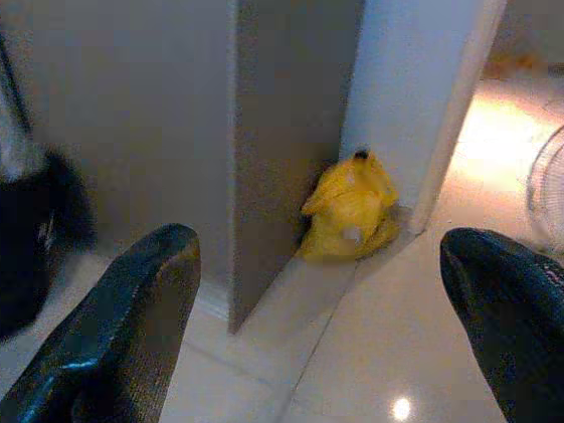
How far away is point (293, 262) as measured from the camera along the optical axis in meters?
1.075

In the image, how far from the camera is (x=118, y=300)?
0.067m

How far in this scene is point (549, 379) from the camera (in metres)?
0.067

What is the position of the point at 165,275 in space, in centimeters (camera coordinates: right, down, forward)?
(-2.1, 1.2, 7.5)

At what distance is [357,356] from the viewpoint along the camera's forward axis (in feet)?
2.918

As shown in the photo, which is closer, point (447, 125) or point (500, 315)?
point (500, 315)

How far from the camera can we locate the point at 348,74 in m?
0.995

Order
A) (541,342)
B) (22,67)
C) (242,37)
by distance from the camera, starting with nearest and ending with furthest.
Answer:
1. (541,342)
2. (242,37)
3. (22,67)

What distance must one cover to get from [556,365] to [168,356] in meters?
0.070

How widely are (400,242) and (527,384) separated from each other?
3.791 ft

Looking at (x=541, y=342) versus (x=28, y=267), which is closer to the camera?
(x=541, y=342)

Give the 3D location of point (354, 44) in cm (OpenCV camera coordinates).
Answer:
(17.3, -39.8, 95.8)

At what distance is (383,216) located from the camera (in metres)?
1.040

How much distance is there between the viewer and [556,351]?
0.065m

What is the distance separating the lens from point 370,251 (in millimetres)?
1075

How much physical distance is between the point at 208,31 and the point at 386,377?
29.20 inches

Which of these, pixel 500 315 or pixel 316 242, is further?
pixel 316 242

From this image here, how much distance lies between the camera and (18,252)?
864 mm

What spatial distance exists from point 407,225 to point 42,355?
1.202 meters

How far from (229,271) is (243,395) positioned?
0.246m

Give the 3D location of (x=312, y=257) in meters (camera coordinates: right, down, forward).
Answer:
(0.080, 0.122, 1.079)

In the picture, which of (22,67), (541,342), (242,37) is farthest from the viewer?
(22,67)
